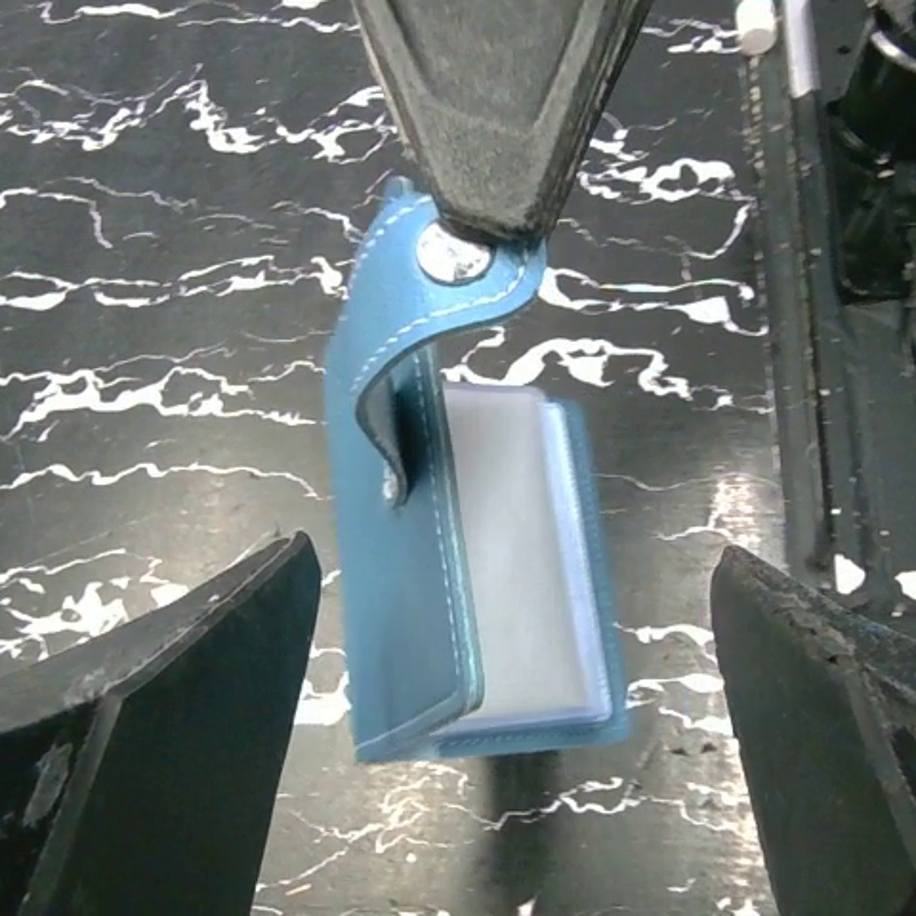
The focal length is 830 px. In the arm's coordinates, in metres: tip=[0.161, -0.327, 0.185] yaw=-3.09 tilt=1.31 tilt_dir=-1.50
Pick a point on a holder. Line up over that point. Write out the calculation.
Holder: at (401, 575)
Going straight down, the gripper lands at: (521, 644)
Gap right in the picture: about -0.021 m
Gap up in the picture: about 0.000 m
Picture right, in the arm's axes = (cos(yaw), sin(yaw)) = (cos(-3.09), sin(-3.09)) = (-0.999, -0.052)
Picture up, in the arm's axes = (-sin(yaw), cos(yaw)) = (0.052, -0.999)
Move = gap right * picture right + gap up * picture up = -0.021 * (-0.999, -0.052) + 0.000 * (0.052, -0.999) = (0.021, 0.001) m
Target = tip + move = (0.161, -0.327) + (0.021, 0.001) = (0.182, -0.326) m
Length of the move = sqrt(0.021^2 + 0.001^2) = 0.021 m
Lined up before moving (within 0.02 m)? 0.021 >= 0.02, so no
